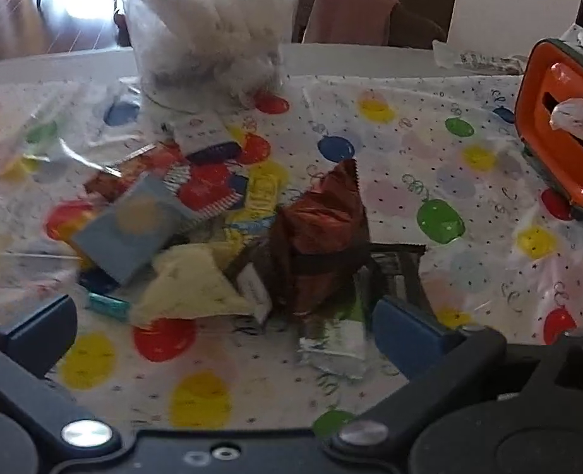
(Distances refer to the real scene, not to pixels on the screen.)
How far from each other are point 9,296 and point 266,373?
20.6 centimetres

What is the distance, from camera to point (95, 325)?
0.32 m

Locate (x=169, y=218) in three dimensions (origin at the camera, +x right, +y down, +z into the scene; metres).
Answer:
(-0.092, -0.013, 0.350)

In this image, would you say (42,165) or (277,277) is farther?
(42,165)

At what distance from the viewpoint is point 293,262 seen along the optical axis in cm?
29.3

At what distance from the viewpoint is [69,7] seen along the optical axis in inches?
112.70

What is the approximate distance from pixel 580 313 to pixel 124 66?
629 millimetres

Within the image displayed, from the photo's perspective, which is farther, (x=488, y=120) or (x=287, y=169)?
(x=488, y=120)

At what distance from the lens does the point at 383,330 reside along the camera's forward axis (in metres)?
0.13

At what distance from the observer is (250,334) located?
0.33m

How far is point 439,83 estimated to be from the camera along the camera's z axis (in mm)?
630

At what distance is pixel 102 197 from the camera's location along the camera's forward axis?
41.2cm

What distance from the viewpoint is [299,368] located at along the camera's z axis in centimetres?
31.2

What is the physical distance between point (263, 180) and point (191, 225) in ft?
0.30

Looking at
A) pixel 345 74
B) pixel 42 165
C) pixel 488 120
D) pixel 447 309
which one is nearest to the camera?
pixel 447 309

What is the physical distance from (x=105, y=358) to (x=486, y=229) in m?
0.35

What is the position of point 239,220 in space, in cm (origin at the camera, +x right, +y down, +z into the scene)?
(-4.3, -1.3, 39.4)

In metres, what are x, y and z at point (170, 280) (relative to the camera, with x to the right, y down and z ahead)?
(-0.078, 0.029, 0.298)

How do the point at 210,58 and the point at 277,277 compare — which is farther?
the point at 210,58

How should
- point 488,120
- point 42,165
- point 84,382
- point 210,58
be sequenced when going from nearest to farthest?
point 84,382 < point 42,165 < point 210,58 < point 488,120

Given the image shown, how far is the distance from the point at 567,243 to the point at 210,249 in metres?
0.34

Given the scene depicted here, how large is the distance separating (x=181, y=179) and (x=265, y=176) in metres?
0.09

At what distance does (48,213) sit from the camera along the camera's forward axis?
0.39 meters
